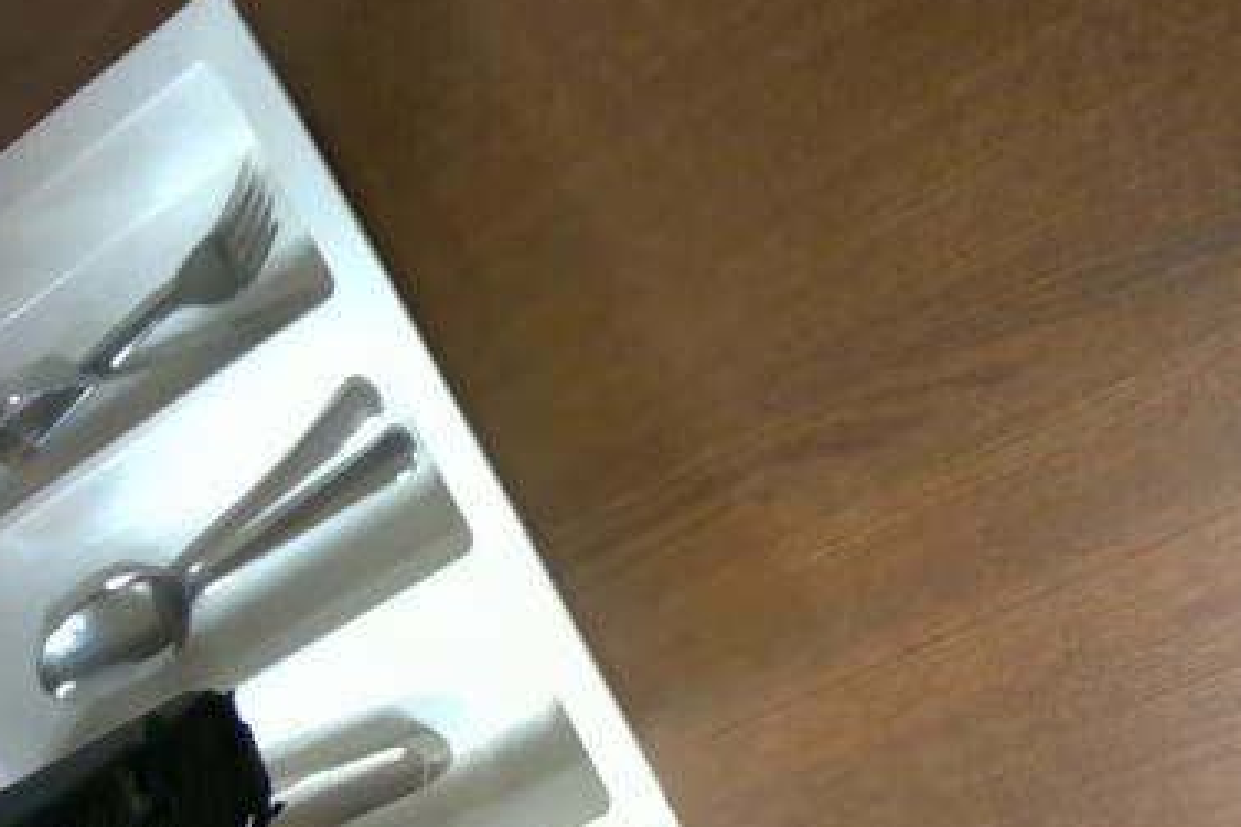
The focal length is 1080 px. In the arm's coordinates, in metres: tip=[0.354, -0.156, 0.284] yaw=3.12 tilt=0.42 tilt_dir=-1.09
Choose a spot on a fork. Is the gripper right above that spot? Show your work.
Fork: pixel (223, 262)
Where the gripper would land: (933, 404)
Offset right in the image: about -0.281 m
Offset up in the image: about 0.049 m
Image right, in the arm's axes = (cos(yaw), sin(yaw)) = (cos(3.12), sin(3.12)) = (-1.000, 0.022)
Image up, in the arm's axes = (-sin(yaw), cos(yaw)) = (-0.022, -1.000)
Move = offset right * image right + offset up * image up = -0.281 * (-1.000, 0.022) + 0.049 * (-0.022, -1.000) = (0.280, -0.055) m
Target = tip + move = (0.354, -0.156) + (0.280, -0.055) = (0.634, -0.211) m
Distance to move = sqrt(0.280^2 + (-0.055)^2) = 0.285 m
Lined up (within 0.02 m)? 0.285 >= 0.02, so no
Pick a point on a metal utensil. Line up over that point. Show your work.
Metal utensil: pixel (120, 630)
Where the gripper would land: (933, 404)
Offset right in the image: about -0.329 m
Offset up in the image: about -0.102 m
Image right, in the arm's axes = (cos(yaw), sin(yaw)) = (cos(3.12), sin(3.12)) = (-1.000, 0.022)
Image up, in the arm's axes = (-sin(yaw), cos(yaw)) = (-0.022, -1.000)
Move = offset right * image right + offset up * image up = -0.329 * (-1.000, 0.022) + (-0.102) * (-0.022, -1.000) = (0.331, 0.095) m
Target = tip + move = (0.354, -0.156) + (0.331, 0.095) = (0.685, -0.061) m
Distance to move = sqrt(0.331^2 + 0.095^2) = 0.344 m
Already lined up (within 0.02 m)? 0.344 >= 0.02, so no
